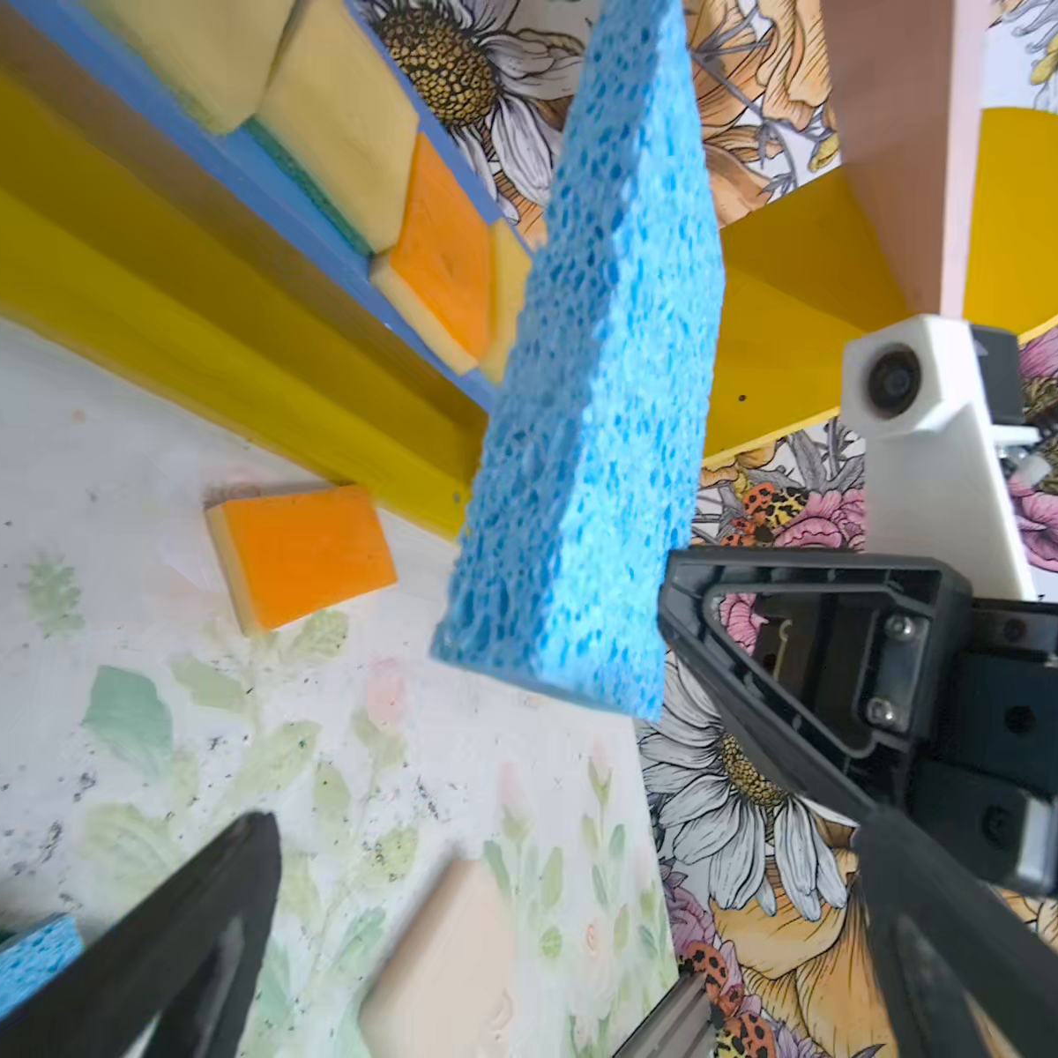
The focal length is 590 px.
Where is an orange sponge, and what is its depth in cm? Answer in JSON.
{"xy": [302, 548], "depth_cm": 35.8}
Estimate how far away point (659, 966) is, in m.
0.641
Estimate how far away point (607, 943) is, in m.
0.565
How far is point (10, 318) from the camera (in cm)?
27.0
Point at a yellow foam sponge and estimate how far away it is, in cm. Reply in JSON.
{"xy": [338, 115], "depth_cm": 26.0}
